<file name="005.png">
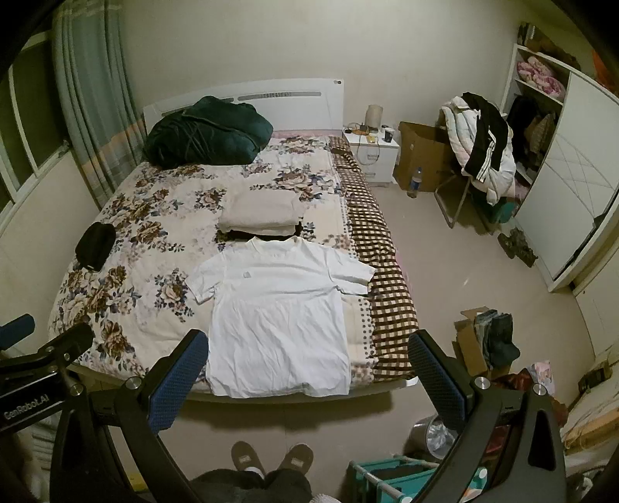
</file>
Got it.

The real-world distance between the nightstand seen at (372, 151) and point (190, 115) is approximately 1.39 metres.
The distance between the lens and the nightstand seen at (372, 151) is 1.71 metres.
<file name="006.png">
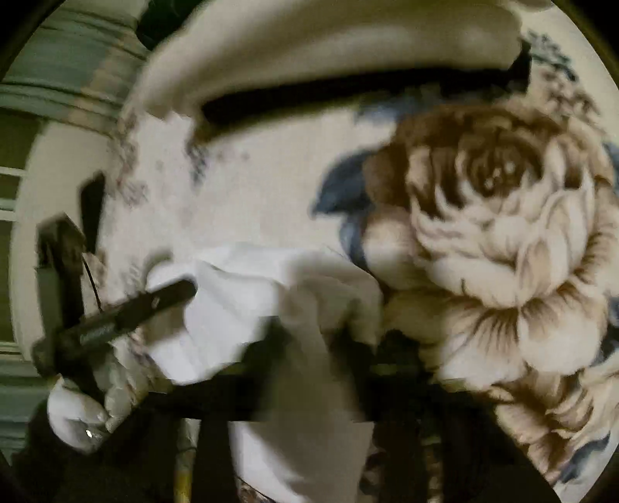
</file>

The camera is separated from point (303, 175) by 0.18 metres.
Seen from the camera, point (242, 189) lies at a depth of 0.21 metres.
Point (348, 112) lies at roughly 0.16 metres from the camera.
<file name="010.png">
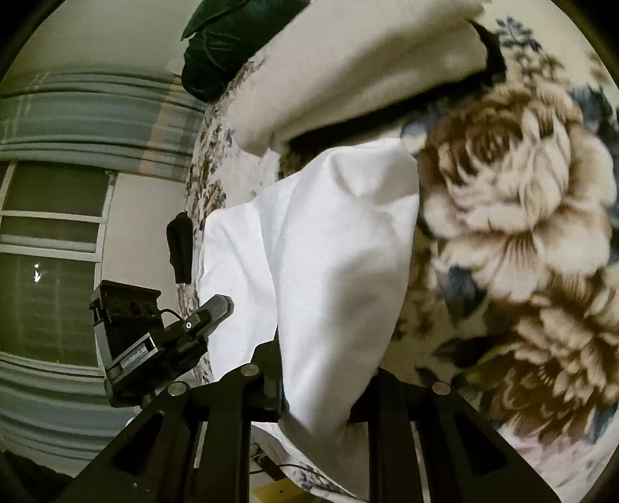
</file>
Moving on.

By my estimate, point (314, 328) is 0.07 metres from the camera.
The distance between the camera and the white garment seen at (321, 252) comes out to 0.08 metres.
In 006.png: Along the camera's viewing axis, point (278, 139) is 0.19 metres out.
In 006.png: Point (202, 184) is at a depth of 0.25 metres.
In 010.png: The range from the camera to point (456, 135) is 0.16 metres.
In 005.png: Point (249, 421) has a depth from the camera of 0.89 metres.
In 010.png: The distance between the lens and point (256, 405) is 0.07 metres.
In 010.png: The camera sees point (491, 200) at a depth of 0.15 metres.
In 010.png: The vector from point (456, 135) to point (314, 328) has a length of 0.21 metres.
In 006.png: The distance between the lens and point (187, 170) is 0.27 metres.
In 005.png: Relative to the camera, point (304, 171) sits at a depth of 1.31 metres.
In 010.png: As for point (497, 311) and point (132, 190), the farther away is point (132, 190).
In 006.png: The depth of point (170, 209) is 0.29 metres.
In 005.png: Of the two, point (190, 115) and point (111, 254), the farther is point (190, 115).
